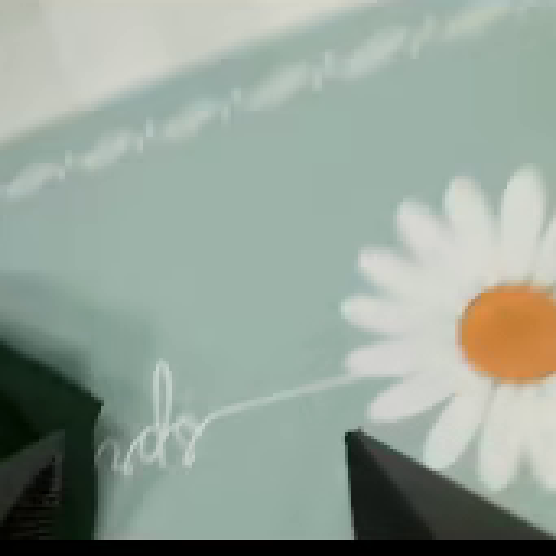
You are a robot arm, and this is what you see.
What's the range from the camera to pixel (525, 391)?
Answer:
Roughly 11.4 inches from the viewpoint.
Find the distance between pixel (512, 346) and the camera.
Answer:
The depth is 11.3 inches.
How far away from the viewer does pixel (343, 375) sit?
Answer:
Its depth is about 11.7 inches.
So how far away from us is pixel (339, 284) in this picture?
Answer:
The depth is 11.5 inches.
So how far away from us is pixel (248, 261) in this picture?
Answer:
Its depth is about 11.6 inches.
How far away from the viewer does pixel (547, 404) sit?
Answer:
Maybe 11.4 inches.
